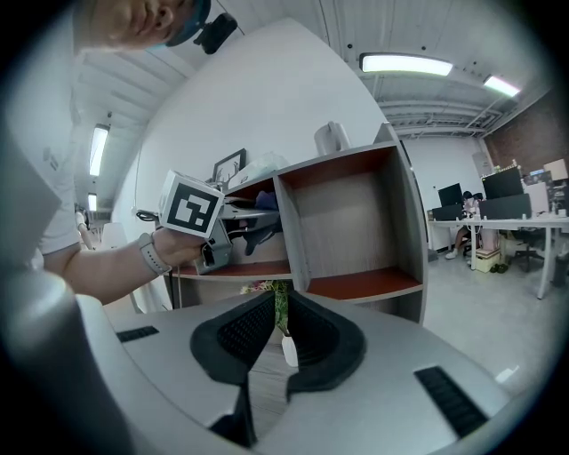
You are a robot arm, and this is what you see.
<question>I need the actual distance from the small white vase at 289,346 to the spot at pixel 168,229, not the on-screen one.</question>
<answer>429 mm</answer>
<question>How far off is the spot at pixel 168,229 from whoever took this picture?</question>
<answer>163 mm</answer>
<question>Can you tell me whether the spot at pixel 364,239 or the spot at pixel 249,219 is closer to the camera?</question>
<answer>the spot at pixel 249,219</answer>
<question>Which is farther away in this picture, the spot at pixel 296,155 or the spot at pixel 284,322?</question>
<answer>the spot at pixel 296,155</answer>
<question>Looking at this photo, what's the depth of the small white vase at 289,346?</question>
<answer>320 mm</answer>
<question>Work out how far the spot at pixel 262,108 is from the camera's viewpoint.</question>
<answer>426 mm</answer>
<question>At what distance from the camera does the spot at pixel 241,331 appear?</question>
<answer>65 mm</answer>
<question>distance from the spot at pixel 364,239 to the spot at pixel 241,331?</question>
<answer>358 mm</answer>
